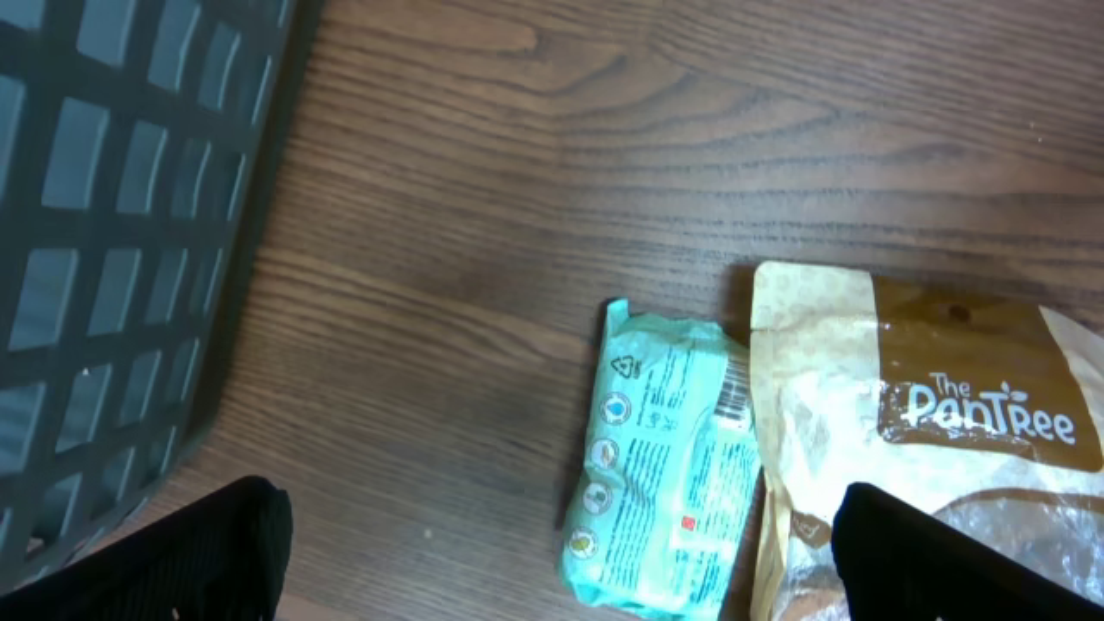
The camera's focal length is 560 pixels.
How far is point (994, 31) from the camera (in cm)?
22.9
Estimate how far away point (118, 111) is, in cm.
14.1
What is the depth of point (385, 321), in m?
0.26
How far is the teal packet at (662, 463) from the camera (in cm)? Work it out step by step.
True span ≈ 7.0 cm
Endpoints: (587, 449), (754, 482)
Apparent span = √((754 − 587)² + (482 − 449)²) = 170 px
Distance from the camera = focal length × true span / apparent span = 560 × 7.0 / 170 = 23.1 cm
